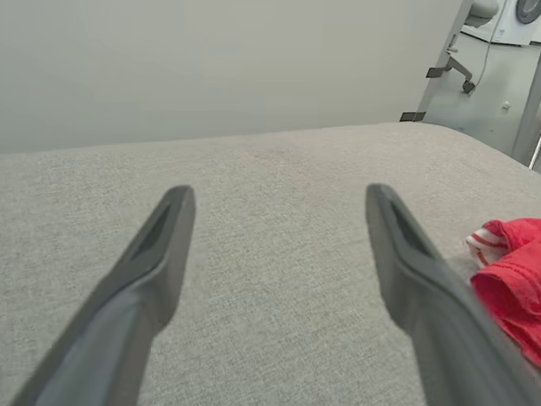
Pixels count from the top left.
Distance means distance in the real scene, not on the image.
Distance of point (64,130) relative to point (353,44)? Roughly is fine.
45 cm

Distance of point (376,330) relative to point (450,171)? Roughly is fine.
28 cm

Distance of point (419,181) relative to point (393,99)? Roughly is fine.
42 cm

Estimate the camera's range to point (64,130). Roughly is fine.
52 cm

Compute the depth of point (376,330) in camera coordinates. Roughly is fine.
26 cm

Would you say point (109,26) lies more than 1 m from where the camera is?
No

